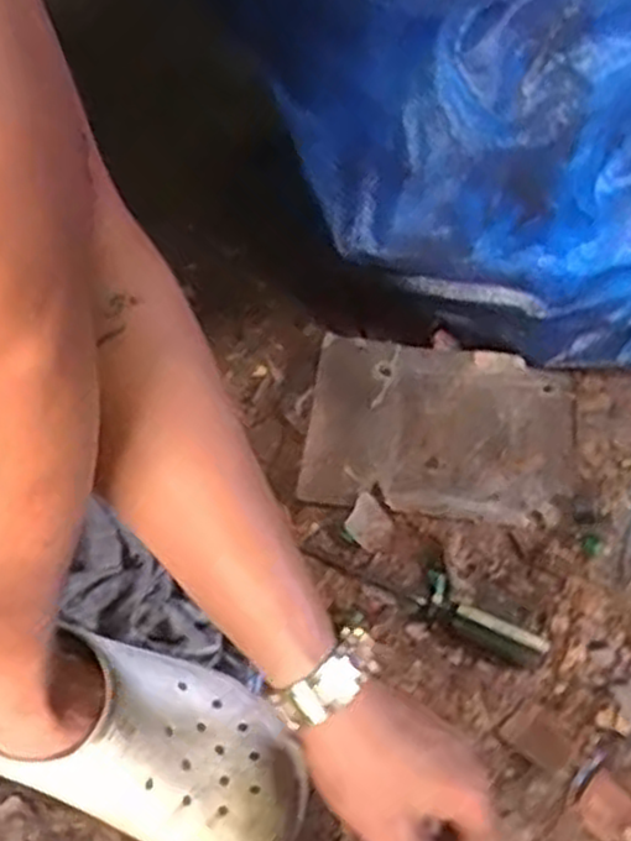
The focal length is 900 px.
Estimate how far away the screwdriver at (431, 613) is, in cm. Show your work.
Edge pixels: (313, 548), (523, 669)
Real size across the line of sight ~ 17.2 cm
Apparent size = sqrt((523 - 313)**2 + (669 - 548)**2) = 242 px
Depth = focal length * real size / apparent size = 900 * 17.2 / 242 = 64.0 cm
